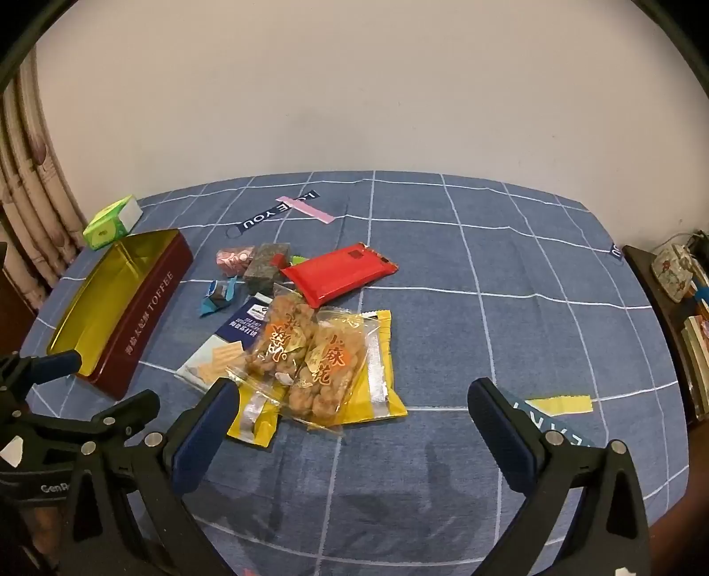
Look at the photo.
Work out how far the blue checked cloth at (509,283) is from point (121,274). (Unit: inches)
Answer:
The distance separating the blue checked cloth at (509,283) and point (121,274) is roughly 22.5 in.
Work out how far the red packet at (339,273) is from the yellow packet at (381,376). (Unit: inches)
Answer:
The distance separating the red packet at (339,273) and the yellow packet at (381,376) is roughly 4.6 in.
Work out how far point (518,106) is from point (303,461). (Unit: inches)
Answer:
The distance separating point (518,106) and point (303,461) is roughly 22.8 in.
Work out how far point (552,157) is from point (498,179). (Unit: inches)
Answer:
The distance separating point (552,157) and point (498,179) is roughly 5.2 in.
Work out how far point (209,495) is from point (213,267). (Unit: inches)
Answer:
The distance separating point (209,495) and point (213,267) is roughly 10.6 in.
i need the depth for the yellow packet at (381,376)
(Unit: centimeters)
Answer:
The camera is separated from the yellow packet at (381,376) by 19.3 cm.
